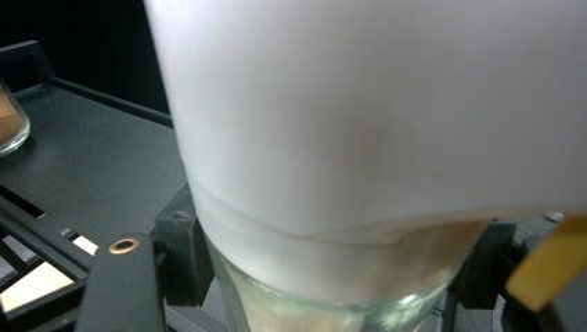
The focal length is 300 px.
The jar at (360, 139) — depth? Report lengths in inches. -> About 1.7 inches.
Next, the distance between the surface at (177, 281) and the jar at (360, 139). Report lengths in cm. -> About 6.2 centimetres.
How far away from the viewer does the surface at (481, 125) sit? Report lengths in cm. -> About 3.9 centimetres.
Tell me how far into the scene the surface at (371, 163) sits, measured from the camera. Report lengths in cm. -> About 4.4 centimetres.
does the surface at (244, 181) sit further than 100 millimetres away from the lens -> No.
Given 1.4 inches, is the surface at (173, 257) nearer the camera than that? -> No.
